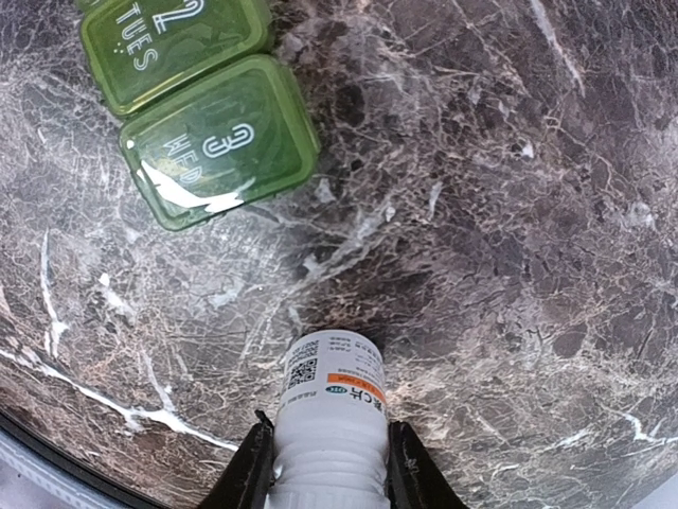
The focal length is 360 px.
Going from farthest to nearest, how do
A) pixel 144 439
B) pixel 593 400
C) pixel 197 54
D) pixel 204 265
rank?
pixel 144 439
pixel 593 400
pixel 204 265
pixel 197 54

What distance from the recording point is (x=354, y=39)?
0.266 ft

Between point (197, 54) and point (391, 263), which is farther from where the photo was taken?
point (391, 263)

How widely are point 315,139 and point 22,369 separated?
0.21m

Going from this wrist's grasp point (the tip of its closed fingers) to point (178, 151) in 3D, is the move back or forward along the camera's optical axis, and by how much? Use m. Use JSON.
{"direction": "back", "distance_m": 0.023}

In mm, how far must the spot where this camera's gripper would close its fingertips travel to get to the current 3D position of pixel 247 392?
53

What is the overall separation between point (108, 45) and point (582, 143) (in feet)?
0.42

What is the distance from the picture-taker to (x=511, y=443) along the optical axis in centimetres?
14.6

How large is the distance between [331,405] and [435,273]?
0.166 feet

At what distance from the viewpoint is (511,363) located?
0.403ft

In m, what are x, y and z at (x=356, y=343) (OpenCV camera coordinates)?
(0.009, 0.027, 0.110)

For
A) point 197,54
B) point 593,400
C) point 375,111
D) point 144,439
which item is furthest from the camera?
point 144,439

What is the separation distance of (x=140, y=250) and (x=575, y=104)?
14.4 cm

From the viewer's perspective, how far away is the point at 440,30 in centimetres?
7.8

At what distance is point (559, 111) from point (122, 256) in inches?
5.74

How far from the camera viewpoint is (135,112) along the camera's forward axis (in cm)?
6.9

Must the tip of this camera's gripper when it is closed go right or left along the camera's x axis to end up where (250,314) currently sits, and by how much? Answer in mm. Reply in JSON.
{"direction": "left", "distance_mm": 26}

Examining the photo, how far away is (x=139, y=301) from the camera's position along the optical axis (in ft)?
0.39

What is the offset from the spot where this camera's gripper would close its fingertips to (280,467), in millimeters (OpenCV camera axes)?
(-12, -1, -16)

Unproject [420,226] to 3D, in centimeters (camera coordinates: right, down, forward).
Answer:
(2.6, -0.8, 10.2)

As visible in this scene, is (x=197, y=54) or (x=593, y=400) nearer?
(x=197, y=54)

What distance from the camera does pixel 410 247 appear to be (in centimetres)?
10.5

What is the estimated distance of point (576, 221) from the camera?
0.10m

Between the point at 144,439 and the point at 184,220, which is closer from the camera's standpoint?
the point at 184,220

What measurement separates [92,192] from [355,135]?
87 mm

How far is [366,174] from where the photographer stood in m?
0.10

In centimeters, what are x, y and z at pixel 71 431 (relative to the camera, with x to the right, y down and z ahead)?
(-15.9, 10.9, 16.8)
